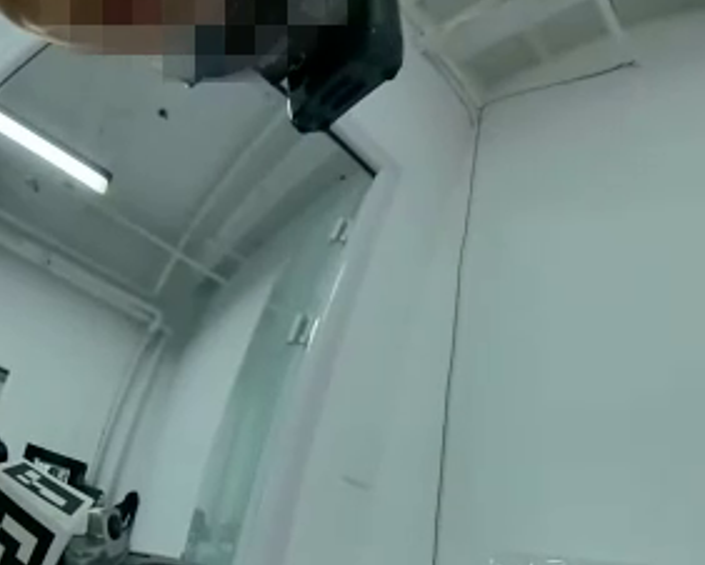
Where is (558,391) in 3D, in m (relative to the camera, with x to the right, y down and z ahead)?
(0.399, 0.195, 0.644)

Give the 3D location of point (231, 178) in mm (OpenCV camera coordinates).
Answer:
(-878, -765, 2957)

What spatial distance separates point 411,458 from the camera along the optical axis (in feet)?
2.704

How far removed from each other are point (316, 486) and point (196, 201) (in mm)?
3088

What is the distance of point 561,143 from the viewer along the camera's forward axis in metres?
1.161

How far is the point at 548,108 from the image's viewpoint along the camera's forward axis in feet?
4.463

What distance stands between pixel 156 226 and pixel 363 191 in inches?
118.19

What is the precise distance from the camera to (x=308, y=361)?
0.901 meters

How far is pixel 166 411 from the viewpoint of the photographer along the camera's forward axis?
3.167 meters

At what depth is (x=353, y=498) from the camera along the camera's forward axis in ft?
2.673

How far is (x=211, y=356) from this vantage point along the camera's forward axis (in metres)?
2.850

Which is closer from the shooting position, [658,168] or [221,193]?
[658,168]

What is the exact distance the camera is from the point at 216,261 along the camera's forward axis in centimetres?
367.6

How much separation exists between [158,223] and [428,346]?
333.5 cm

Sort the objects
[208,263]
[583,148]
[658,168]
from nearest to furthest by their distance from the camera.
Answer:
[658,168] < [583,148] < [208,263]

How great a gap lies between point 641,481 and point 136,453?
4.203 metres

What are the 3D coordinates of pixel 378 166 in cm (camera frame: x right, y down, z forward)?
(7.4, -37.2, 127.8)

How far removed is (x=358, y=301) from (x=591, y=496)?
2.436ft

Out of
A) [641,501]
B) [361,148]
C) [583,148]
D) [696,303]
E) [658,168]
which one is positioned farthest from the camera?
[361,148]

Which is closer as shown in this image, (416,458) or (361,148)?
(416,458)

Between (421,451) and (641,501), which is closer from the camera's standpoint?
(641,501)

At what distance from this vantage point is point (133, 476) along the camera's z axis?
3207 mm

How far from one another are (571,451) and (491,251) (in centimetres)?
65.1
